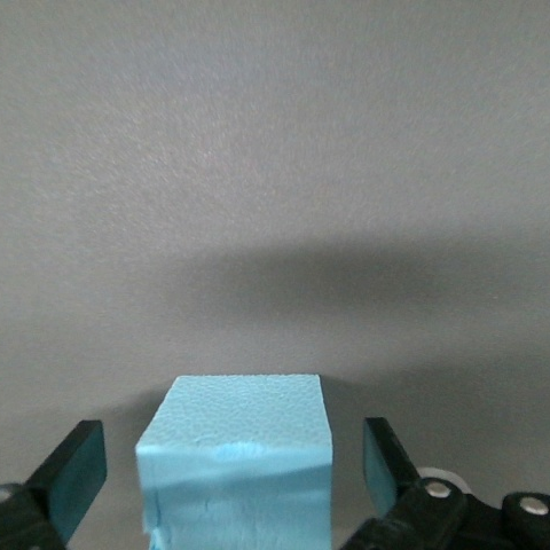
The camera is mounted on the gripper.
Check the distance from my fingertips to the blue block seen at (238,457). 1.8 inches
